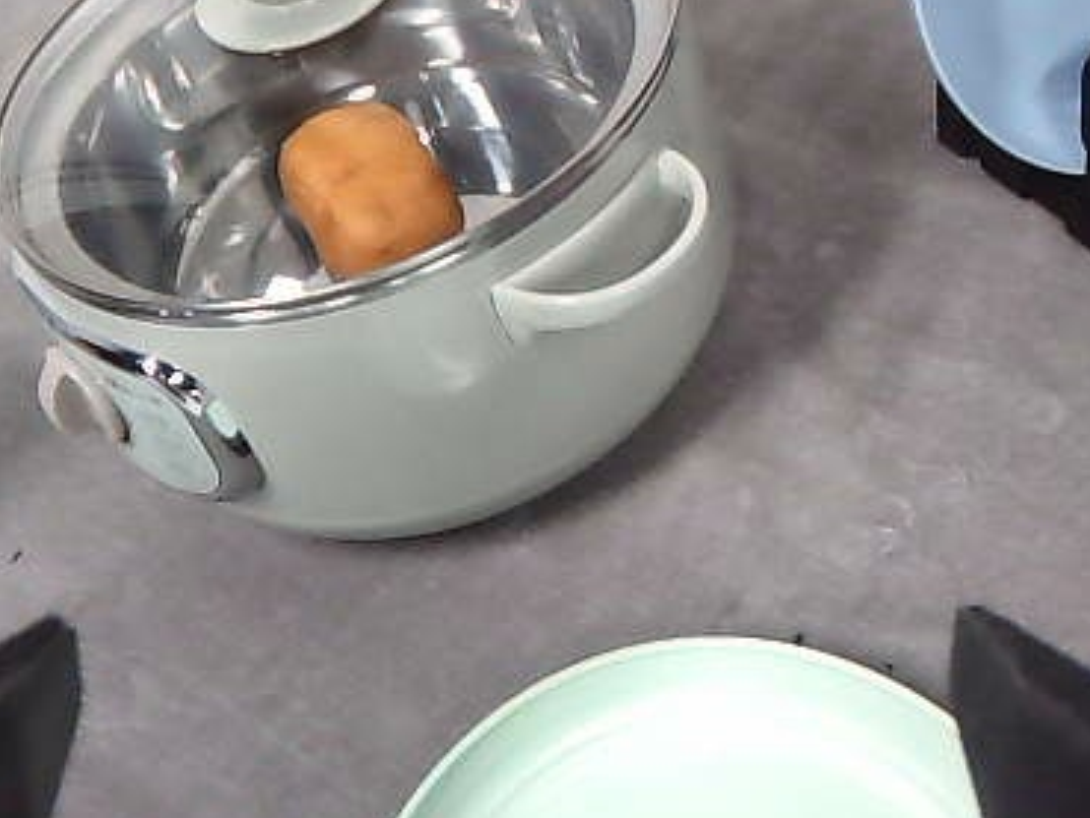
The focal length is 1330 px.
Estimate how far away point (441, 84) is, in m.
0.536
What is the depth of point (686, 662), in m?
0.400
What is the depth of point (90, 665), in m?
0.478
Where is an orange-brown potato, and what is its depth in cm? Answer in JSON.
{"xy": [376, 199], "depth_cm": 45.9}
